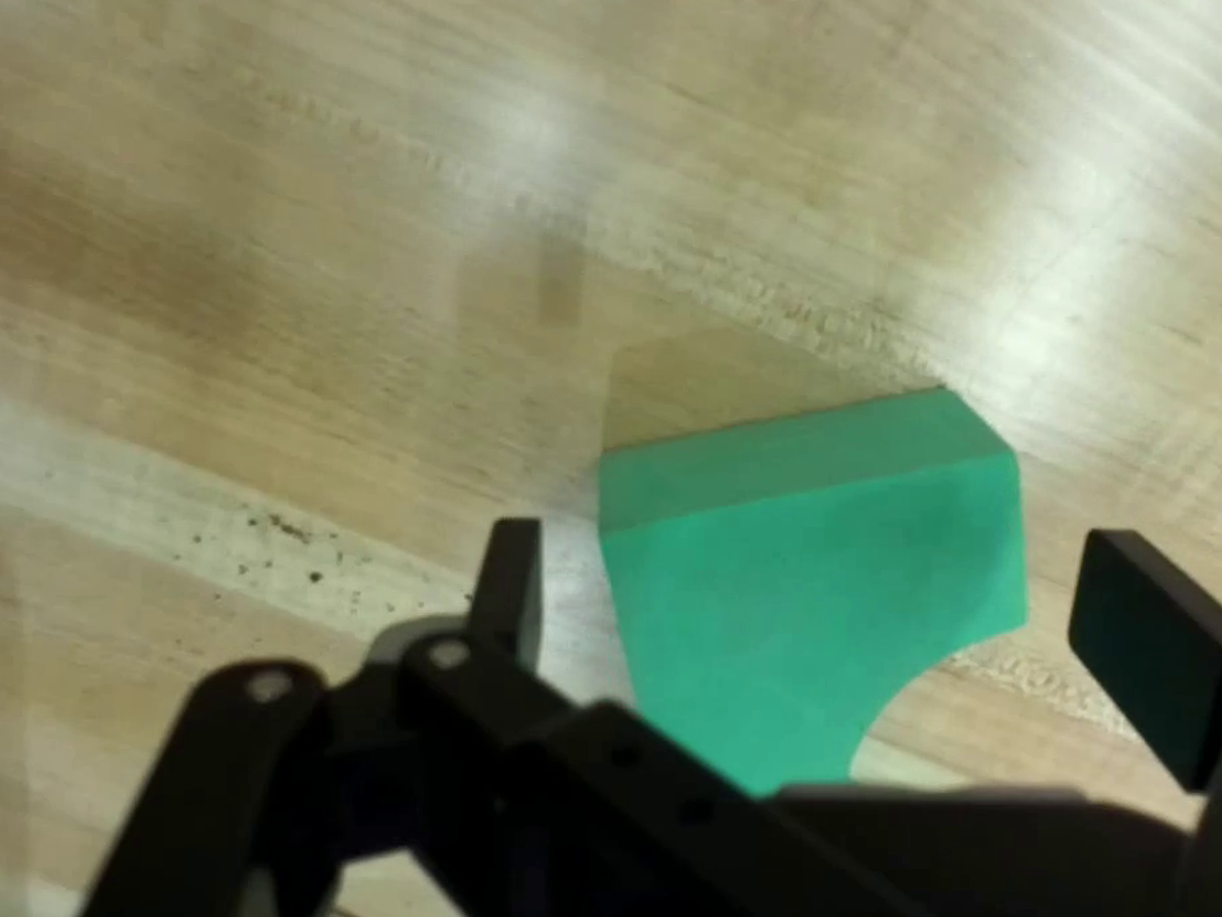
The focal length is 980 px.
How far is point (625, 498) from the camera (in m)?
0.185
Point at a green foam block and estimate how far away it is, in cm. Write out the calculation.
Location: (813, 534)
Edges: (622, 634), (1023, 558)
Size in the image = sqrt((1023 - 622)^2 + (634 - 558)^2) = 408 px
True size ≈ 7.4 cm
Distance = focal length * true size / size in the image = 980 * 7.4 / 408 = 17.8 cm
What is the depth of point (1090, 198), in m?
0.189
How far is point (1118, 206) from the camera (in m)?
0.190
